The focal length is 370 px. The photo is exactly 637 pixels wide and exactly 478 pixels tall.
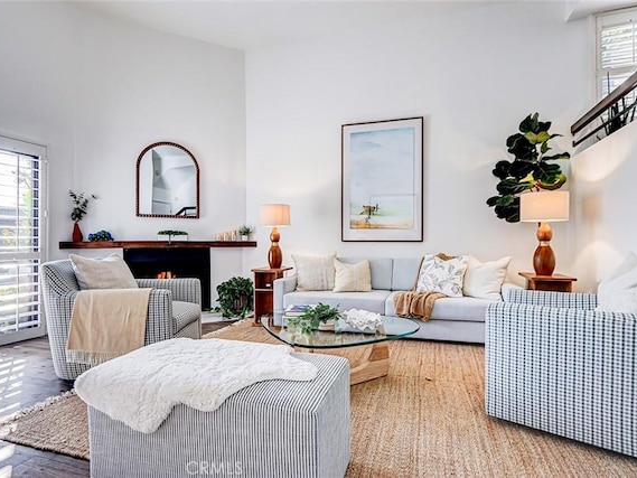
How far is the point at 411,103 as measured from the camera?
4394 millimetres

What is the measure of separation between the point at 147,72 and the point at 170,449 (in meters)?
4.64

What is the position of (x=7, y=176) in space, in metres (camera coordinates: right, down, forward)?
(-2.96, -0.60, 3.62)

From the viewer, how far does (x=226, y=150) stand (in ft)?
16.5

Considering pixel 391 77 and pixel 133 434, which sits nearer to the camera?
pixel 133 434

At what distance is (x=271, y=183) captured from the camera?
196 inches

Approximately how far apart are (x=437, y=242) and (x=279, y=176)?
2184mm

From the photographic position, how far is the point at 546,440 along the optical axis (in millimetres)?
1811

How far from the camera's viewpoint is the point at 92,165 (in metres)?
4.42

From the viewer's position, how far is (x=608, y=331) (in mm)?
1652

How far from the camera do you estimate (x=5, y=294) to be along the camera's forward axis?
358cm

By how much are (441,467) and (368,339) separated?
779 mm

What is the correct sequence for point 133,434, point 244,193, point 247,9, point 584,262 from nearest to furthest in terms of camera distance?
point 133,434 → point 584,262 → point 247,9 → point 244,193

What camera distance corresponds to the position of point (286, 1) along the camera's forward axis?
4.07m

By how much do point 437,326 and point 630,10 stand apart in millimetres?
3698

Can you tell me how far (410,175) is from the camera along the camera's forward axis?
4.36 m

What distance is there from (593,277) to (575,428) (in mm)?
2170

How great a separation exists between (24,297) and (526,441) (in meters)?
4.38

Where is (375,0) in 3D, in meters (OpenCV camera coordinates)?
(0.62, -2.60, 4.06)

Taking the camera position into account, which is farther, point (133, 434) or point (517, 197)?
point (517, 197)

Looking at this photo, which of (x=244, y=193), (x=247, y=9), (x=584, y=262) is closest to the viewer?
(x=584, y=262)

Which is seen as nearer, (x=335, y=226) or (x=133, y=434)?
(x=133, y=434)

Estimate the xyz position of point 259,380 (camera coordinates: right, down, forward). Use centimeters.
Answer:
(-23, 54, 144)
